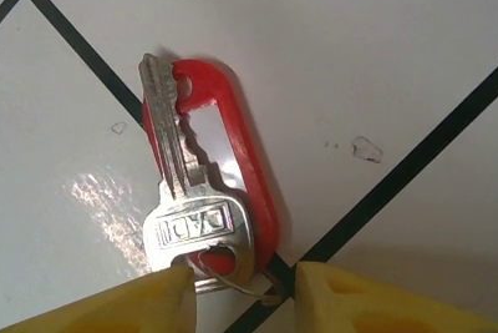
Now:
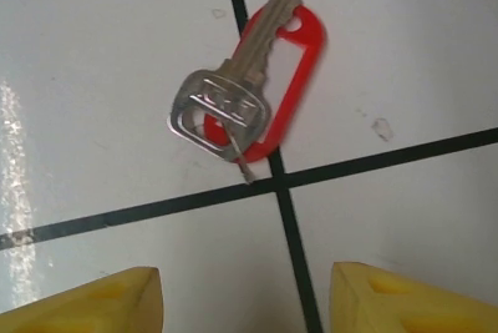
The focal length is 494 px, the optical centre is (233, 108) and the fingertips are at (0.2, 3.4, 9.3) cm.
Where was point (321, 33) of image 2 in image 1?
[221, 73]
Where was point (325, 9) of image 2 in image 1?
[218, 44]
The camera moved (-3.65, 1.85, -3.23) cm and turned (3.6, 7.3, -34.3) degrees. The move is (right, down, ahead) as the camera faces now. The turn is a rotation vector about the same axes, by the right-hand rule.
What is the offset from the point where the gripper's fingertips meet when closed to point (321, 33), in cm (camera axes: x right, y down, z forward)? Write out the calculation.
Match in image 1: (221, 73)
Lens distortion: small
Corrected for the turn = (221, 73) rotated by (-3.6, -7.3, 34.3) degrees = (174, 83)
Shift in x = 174 − 321 = -147 px
Pixels from centre = 174 − 233 = -59 px
Depth = (focal length × move right − pixels from centre × move ahead) ÷ shift = (494 × (-3.65) − (-59) × (-3.23)) ÷ (-147) = (-1803.1 − 190.57) ÷ (-147) = -1993.67 ÷ (-147) = 13.6 cm
Right of the camera = (x − centre x) × depth ÷ focal length = (321 − 233) × 13.6 ÷ 494 = 2.4 cm
Down from the camera = (y − centre y) × depth ÷ focal length = (33 − 108) × 13.6 ÷ 494 = -2.1 cm
Offset = (right, down, depth) − fingertips = (2.4, -2.1, 13.6) − (0.2, 3.4, 9.3) = (2.2, -5.5, 4.3) cm
If I closed now, would that point be between the fingertips? no
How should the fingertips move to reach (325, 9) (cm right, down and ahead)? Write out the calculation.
Match in image 1: (218, 44)
Lens distortion: small
Corrected for the turn = (218, 44) rotated by (-3.6, -7.3, 34.3) degrees = (188, 58)
Shift in x = 188 − 325 = -137 px
Pixels from centre = 188 − 233 = -45 px
Depth = (focal length × move right − pixels from centre × move ahead) ÷ shift = (494 × (-3.65) − (-45) × (-3.23)) ÷ (-137) = (-1803.1 − 145.35) ÷ (-137) = -1948.45 ÷ (-137) = 14.2 cm
Right of the camera = (x − centre x) × depth ÷ focal length = (325 − 233) × 14.2 ÷ 494 = 2.6 cm
Down from the camera = (y − centre y) × depth ÷ focal length = (9 − 108) × 14.2 ÷ 494 = -2.8 cm
Offset = (right, down, depth) − fingertips = (2.6, -2.8, 14.2) − (0.2, 3.4, 9.3) = (2.4, -6.2, 4.9) cm
If I closed now, would that point be between the fingertips? no
